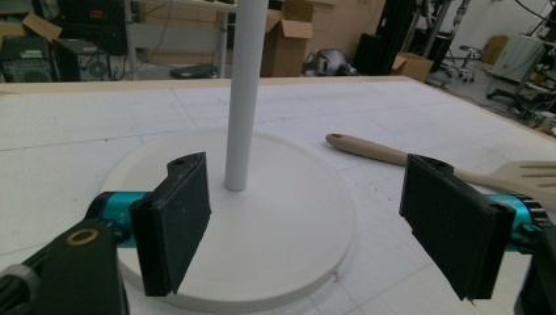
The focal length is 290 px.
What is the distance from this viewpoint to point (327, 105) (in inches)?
18.79

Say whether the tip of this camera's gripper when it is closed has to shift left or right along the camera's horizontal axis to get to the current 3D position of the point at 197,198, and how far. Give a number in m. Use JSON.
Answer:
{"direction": "left", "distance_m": 0.035}

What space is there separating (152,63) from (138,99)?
2.431m

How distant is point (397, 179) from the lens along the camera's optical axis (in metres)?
0.322

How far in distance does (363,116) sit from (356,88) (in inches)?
5.77

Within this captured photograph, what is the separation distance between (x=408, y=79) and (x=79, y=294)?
814mm

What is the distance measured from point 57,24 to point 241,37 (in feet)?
9.563

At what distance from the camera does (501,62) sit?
3828mm

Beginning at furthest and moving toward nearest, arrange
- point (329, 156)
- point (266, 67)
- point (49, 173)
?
point (266, 67) → point (329, 156) → point (49, 173)

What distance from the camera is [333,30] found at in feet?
10.085

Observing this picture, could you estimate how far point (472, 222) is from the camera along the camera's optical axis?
7.0cm

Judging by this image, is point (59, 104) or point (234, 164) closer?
point (234, 164)

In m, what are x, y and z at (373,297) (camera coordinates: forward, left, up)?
(0.192, -0.064, -0.095)

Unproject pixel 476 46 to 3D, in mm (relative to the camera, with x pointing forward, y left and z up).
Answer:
(4240, -2979, 1666)

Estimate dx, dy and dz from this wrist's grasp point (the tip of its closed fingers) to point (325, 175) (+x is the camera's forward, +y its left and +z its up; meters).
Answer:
(0.172, -0.038, -0.010)

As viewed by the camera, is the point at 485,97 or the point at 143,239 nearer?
the point at 143,239

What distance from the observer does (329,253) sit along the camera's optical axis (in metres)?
0.204

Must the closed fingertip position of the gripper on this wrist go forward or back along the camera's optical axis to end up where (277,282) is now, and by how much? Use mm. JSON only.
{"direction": "forward", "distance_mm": 65}

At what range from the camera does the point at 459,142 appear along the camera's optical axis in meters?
0.441

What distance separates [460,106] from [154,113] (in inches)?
23.81

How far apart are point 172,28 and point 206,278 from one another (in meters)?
2.021

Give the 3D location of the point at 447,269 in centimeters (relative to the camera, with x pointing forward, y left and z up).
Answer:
(8.0, -4.8, -3.2)

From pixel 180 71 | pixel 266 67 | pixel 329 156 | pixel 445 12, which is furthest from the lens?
pixel 445 12

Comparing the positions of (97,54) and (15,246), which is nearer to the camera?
(15,246)

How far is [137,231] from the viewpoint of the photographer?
68 mm

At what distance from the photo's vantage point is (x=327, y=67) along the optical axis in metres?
2.598

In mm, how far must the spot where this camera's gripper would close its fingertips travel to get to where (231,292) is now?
99
